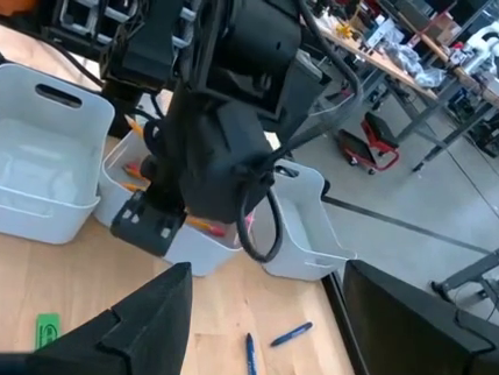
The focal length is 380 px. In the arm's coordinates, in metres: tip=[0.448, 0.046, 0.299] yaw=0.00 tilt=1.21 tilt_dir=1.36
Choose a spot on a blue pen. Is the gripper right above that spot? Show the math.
Blue pen: at (287, 337)
Where the gripper would land: below the image
Gap right in the image ≈ 0.248 m
Gap up in the image ≈ 0.183 m
Image right, in the arm's axes = (cos(yaw), sin(yaw)) = (cos(0.00), sin(0.00)) = (1.000, 0.000)
Image up, in the arm's axes = (-sin(yaw), cos(yaw)) = (0.000, 1.000)
Move = gap right * image right + gap up * image up = 0.248 * (1.000, 0.000) + 0.183 * (0.000, 1.000) = (0.248, 0.183) m
Target = tip + move = (0.448, 0.046) + (0.248, 0.183) = (0.696, 0.229) m
Length of the move = sqrt(0.248^2 + 0.183^2) = 0.308 m
Lined up (within 0.02 m)? 0.308 >= 0.02, so no
